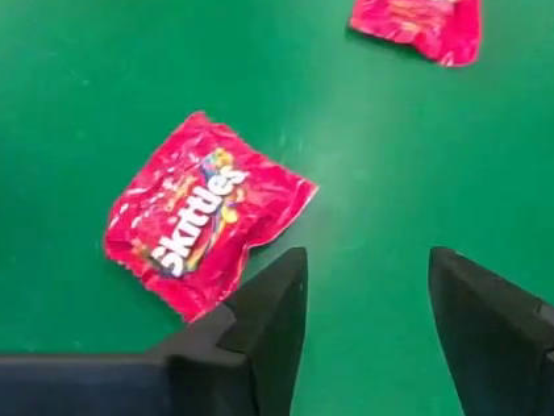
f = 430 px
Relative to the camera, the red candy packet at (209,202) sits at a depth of 19.2 centimetres.
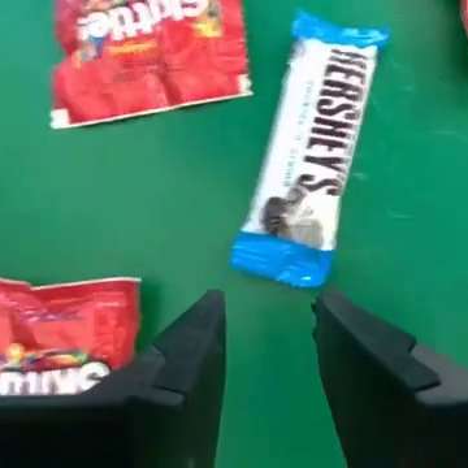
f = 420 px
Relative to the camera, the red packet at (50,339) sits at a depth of 14.8 centimetres.
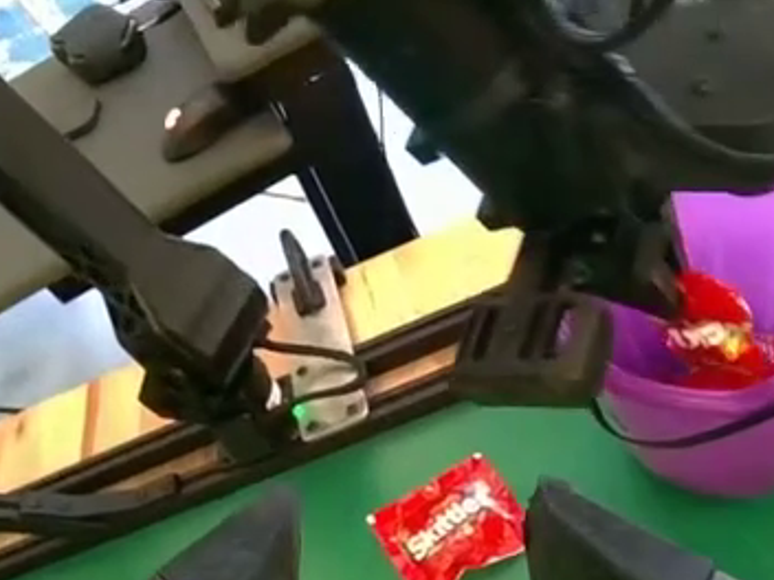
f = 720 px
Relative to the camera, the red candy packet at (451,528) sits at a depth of 42.3 centimetres.
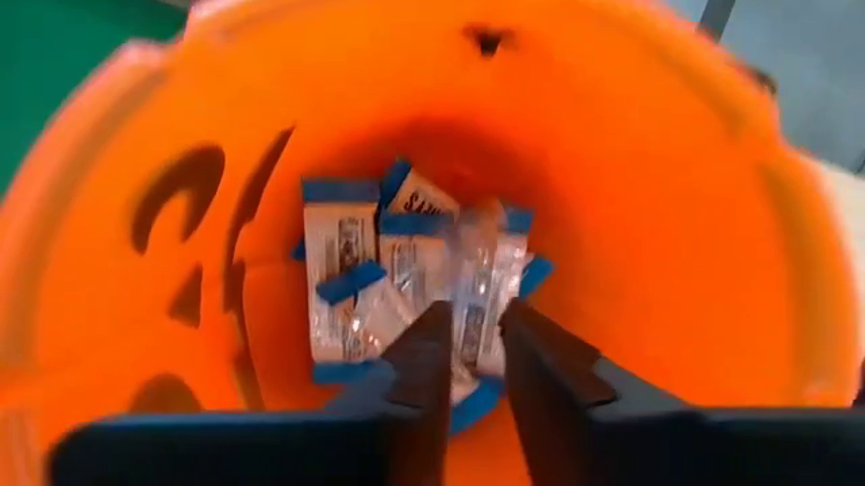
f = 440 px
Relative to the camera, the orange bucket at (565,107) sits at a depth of 12.0 centimetres.
